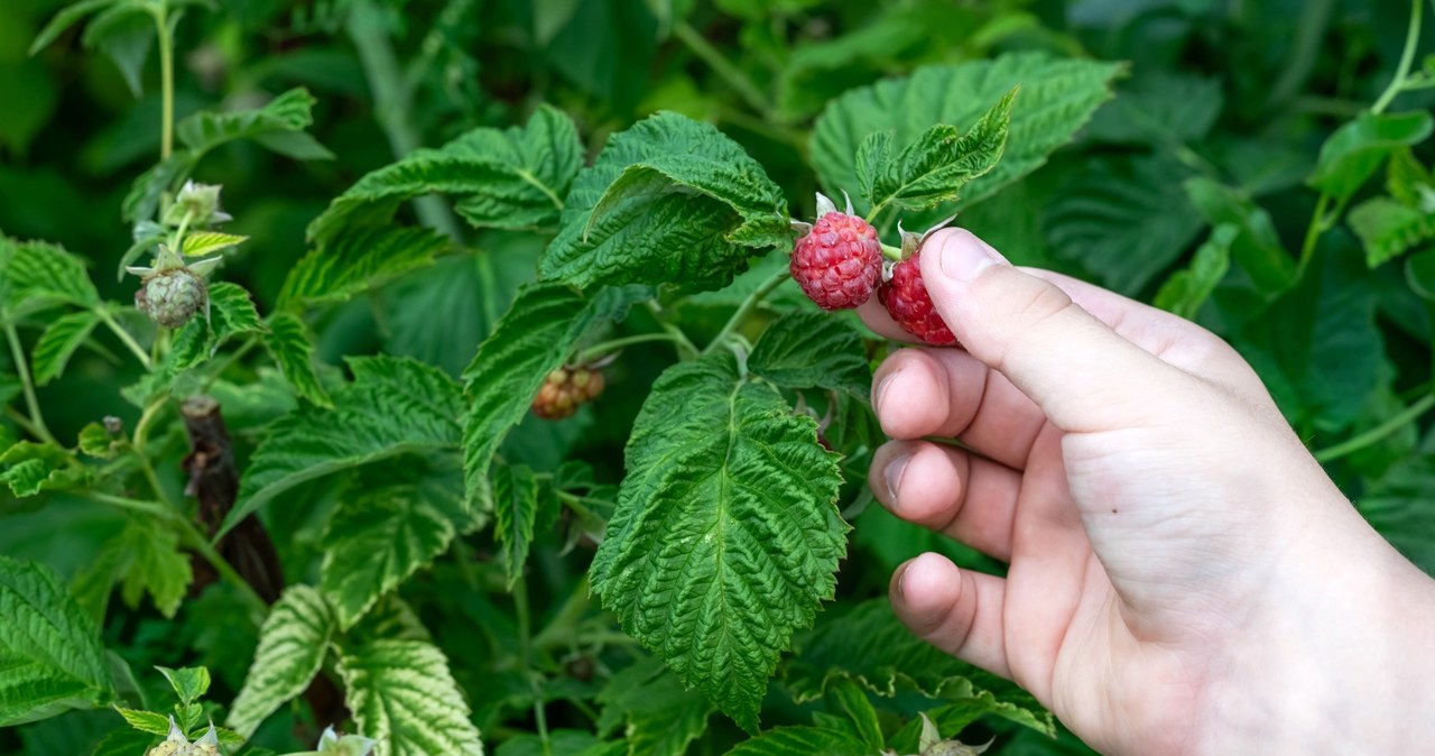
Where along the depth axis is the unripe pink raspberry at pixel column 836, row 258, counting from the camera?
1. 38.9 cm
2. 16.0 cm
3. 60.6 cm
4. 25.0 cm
1
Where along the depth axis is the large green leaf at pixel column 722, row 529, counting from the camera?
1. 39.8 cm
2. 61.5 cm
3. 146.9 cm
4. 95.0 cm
1
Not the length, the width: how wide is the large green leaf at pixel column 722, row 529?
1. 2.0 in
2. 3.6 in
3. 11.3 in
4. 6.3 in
1
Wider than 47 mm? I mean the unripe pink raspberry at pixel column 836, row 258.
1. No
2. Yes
1
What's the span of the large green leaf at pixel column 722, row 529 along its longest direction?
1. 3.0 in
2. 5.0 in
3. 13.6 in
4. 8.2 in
1
